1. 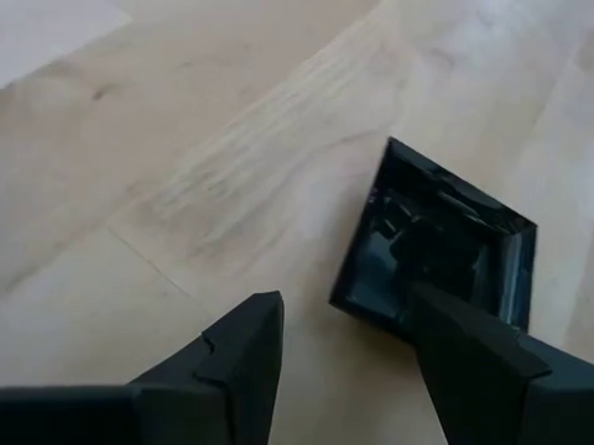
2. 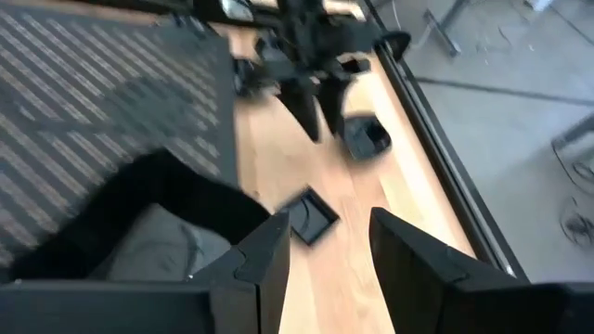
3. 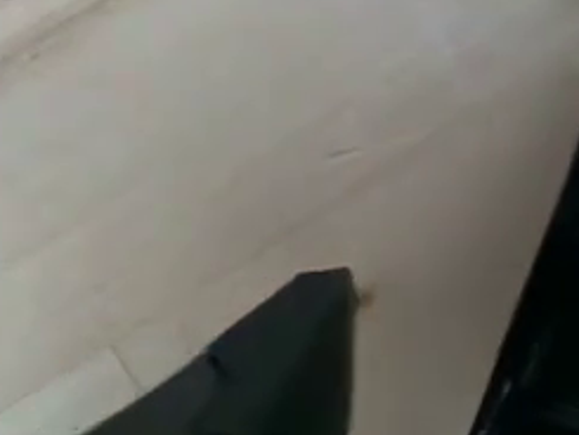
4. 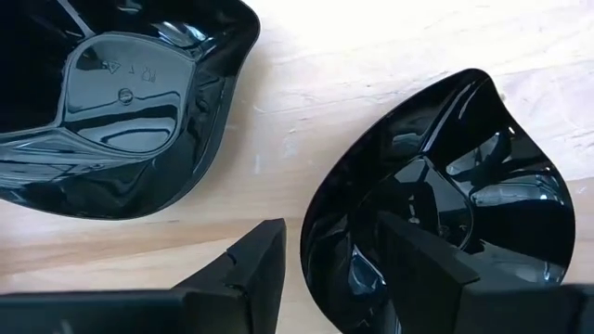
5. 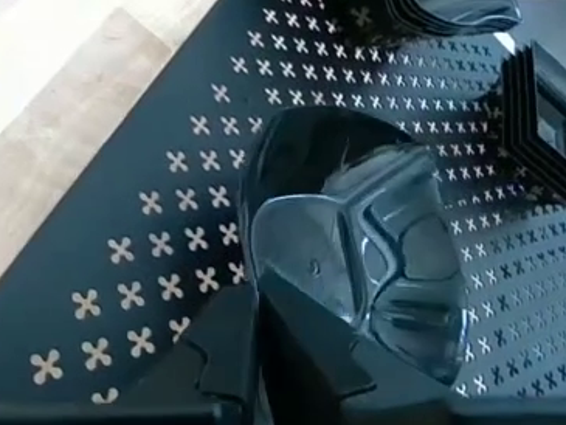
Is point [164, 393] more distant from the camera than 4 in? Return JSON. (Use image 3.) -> {"estimate": false}
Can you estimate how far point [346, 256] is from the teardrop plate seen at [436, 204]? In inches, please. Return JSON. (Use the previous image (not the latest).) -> {"estimate_in": 1.6}
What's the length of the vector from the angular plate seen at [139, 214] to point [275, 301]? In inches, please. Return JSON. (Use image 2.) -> {"estimate_in": 4.9}
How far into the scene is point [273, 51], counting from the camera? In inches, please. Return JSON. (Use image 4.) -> {"estimate_in": 4.7}
